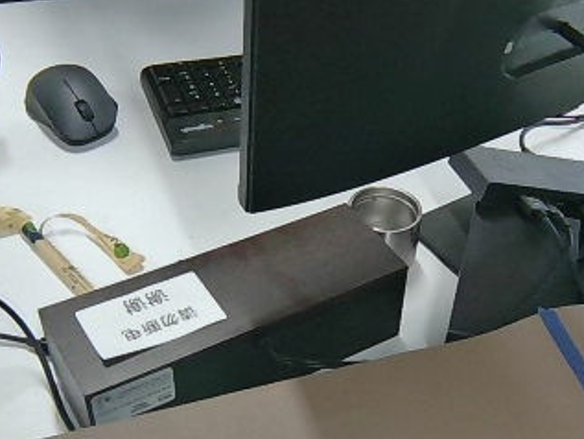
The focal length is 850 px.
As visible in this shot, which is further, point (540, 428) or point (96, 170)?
point (96, 170)

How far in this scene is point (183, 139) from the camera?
77.9 centimetres

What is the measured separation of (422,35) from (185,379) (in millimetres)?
245

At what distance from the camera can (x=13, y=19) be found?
3.193 feet

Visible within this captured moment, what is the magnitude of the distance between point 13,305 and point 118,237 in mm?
101

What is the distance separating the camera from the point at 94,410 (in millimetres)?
496

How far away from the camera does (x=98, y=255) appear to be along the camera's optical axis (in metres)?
0.68

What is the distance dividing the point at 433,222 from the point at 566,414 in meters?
0.29

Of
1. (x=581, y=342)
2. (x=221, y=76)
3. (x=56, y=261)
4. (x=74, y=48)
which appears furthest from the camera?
(x=74, y=48)

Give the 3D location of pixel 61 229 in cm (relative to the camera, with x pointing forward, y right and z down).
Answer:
(70.0, -18.2, 0.9)

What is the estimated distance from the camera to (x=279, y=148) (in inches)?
18.90

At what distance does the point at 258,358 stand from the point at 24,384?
0.16m

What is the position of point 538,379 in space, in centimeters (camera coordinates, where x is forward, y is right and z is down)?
(45.1, 13.5, 8.7)

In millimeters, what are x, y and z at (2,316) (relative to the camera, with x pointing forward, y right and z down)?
(627, -206, 70)

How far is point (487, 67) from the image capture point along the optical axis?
1.718 feet

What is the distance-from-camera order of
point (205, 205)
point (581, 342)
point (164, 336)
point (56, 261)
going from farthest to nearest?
point (205, 205) → point (56, 261) → point (164, 336) → point (581, 342)

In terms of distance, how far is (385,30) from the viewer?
0.46 meters

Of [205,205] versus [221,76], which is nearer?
[205,205]

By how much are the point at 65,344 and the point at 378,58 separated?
248mm

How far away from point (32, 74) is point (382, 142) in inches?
19.27

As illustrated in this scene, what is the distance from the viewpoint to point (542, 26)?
53.0cm

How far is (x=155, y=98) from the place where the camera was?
82.5 cm

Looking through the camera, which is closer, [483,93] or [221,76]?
[483,93]
